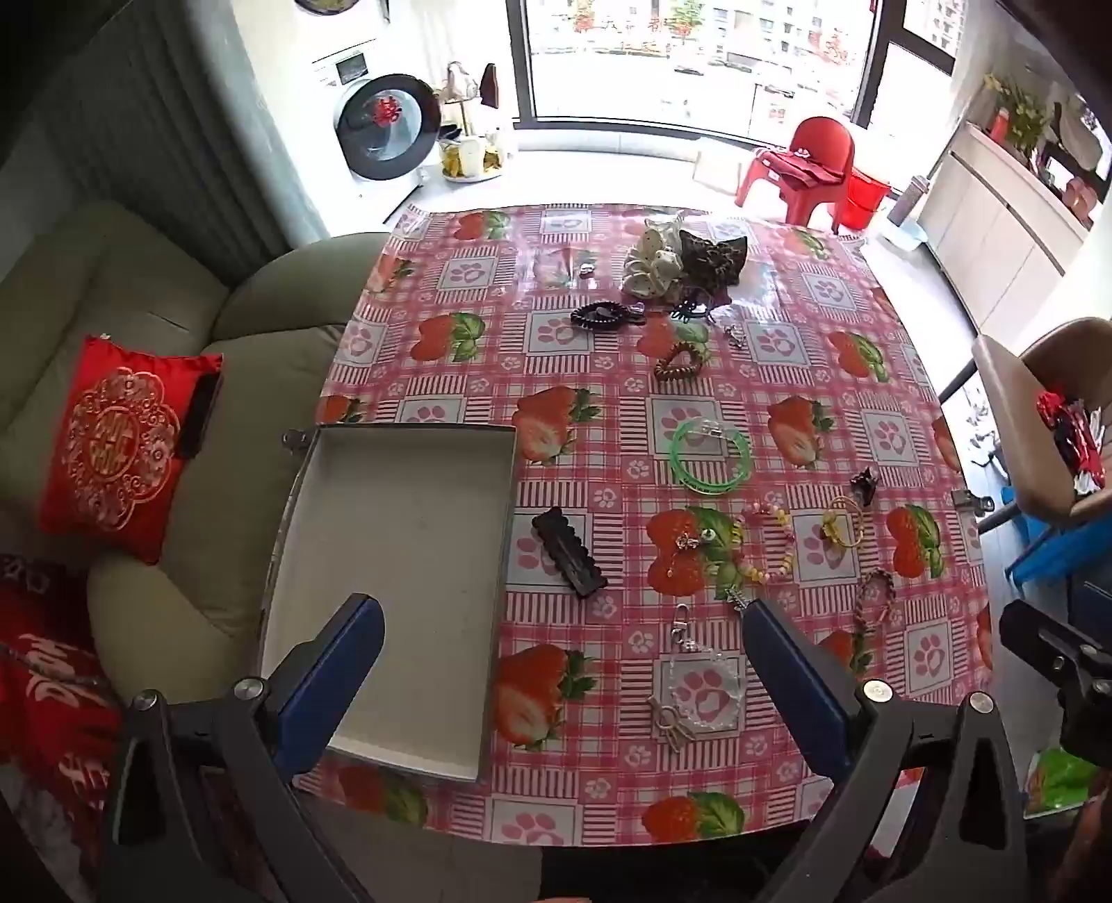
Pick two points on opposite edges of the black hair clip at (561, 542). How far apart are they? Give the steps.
Physical size ≈ 7.9 cm
Edges: (542, 513), (594, 592)
Apparent size = √((594 - 542)² + (592 - 513)²) = 95 px
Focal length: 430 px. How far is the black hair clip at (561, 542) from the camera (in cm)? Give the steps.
Distance from the camera = focal length · physical size / apparent size = 430 · 7.9 / 95 = 35.8 cm
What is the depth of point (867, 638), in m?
0.295
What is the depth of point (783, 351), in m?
0.436
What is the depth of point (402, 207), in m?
1.662
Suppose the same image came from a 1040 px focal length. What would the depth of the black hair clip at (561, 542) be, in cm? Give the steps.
Distance from the camera = focal length · physical size / apparent size = 1040 · 7.9 / 95 = 86.5 cm
